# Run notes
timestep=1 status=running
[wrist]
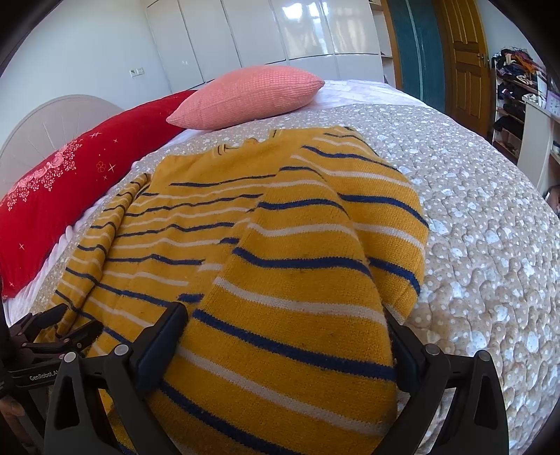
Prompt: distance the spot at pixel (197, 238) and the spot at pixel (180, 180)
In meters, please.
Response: About 0.143 m.

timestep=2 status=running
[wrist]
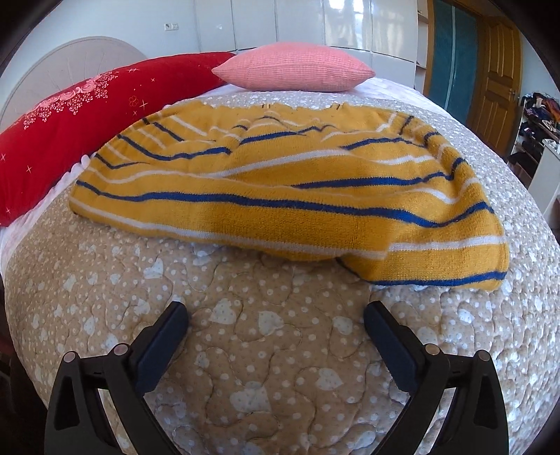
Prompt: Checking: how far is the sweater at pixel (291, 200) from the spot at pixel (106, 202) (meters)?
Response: About 0.170 m.

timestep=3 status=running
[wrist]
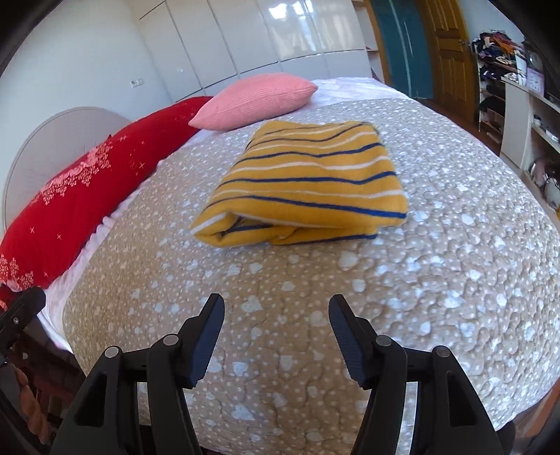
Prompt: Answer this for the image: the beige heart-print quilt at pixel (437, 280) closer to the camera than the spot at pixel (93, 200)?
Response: Yes.

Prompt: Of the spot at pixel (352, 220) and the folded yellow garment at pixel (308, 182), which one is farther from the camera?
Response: The folded yellow garment at pixel (308, 182).

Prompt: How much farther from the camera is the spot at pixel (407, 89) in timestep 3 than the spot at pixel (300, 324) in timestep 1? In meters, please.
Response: 1.911 m.

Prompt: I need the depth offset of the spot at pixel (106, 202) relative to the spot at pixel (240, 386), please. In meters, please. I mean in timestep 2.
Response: About 0.072 m.

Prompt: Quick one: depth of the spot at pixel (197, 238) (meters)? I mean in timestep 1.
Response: About 0.181 m.

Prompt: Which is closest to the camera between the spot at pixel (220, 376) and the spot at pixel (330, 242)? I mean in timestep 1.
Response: The spot at pixel (220, 376).

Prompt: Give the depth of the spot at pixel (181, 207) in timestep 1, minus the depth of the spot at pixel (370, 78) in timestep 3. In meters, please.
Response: -0.683 m.

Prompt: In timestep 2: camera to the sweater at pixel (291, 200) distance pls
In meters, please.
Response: About 0.102 m.

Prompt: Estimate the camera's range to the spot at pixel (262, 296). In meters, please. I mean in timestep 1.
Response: About 0.099 m.

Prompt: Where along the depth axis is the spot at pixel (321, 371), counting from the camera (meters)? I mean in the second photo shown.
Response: About 0.081 m.

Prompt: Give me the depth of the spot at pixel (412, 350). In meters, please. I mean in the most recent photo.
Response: About 0.066 m.

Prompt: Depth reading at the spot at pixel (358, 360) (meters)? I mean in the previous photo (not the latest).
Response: About 0.083 m.

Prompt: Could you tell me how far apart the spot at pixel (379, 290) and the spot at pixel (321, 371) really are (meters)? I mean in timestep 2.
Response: About 0.054 m.

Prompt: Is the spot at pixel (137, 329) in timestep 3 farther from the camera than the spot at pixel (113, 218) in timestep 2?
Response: Yes.

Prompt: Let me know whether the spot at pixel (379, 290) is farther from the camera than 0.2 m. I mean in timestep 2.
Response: No.

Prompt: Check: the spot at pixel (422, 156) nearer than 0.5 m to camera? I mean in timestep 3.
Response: Yes.

